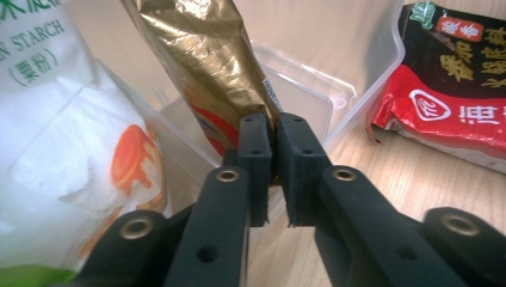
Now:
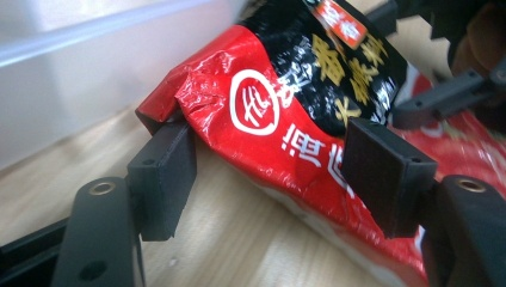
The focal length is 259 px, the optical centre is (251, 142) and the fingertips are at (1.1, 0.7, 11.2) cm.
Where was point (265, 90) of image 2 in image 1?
[428, 98]
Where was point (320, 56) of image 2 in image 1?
[450, 68]
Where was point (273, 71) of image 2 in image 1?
[427, 86]
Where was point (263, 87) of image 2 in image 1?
[426, 97]
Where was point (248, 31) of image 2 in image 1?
[406, 67]
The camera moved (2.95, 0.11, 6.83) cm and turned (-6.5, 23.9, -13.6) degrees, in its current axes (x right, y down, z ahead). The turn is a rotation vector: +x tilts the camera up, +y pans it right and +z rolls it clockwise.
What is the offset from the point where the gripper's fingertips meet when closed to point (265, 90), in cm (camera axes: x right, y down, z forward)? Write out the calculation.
Match in image 1: (428, 98)
Lens distortion: small
Without the rotation = (428, 98) rotated by (6.5, -23.9, 13.6) degrees = (308, 102)
Shift in x = 308 − 265 = 43 px
Pixels from centre = 308 − 251 = 57 px
Depth = (focal length × move right − pixels from centre × move ahead) ÷ shift = (259 × 2.95 − 57 × 6.83) ÷ 43 = (764.05 − 389.31) ÷ 43 = 374.74 ÷ 43 = 8.7 cm
Right of the camera = (x − centre x) × depth ÷ focal length = (265 − 251) × 8.7 ÷ 259 = 0.5 cm
Down from the camera = (y − centre y) × depth ÷ focal length = (90 − 142) × 8.7 ÷ 259 = -1.7 cm
Offset = (right, down, depth) − fingertips = (0.5, -1.7, 8.7) − (1.1, 0.7, 11.2) = (-0.6, -2.4, -2.5) cm
Would the fingertips close on that exact spot? no
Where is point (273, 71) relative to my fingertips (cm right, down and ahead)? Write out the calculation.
Match in image 1: (427, 86)
Lens distortion: small
Without the rotation = (427, 86) rotated by (6.5, -23.9, 13.6) degrees = (310, 92)
Shift in x = 310 − 273 = 37 px
Pixels from centre = 310 − 251 = 59 px
Depth = (focal length × move right − pixels from centre × move ahead) ÷ shift = (259 × 2.95 − 59 × 6.83) ÷ 37 = (764.05 − 402.97) ÷ 37 = 361.08 ÷ 37 = 9.8 cm
Right of the camera = (x − centre x) × depth ÷ focal length = (273 − 251) × 9.8 ÷ 259 = 0.8 cm
Down from the camera = (y − centre y) × depth ÷ focal length = (71 − 142) × 9.8 ÷ 259 = -2.7 cm
Offset = (right, down, depth) − fingertips = (0.8, -2.7, 9.8) − (1.1, 0.7, 11.2) = (-0.3, -3.4, -1.4) cm
Would the fingertips close on that exact spot? no
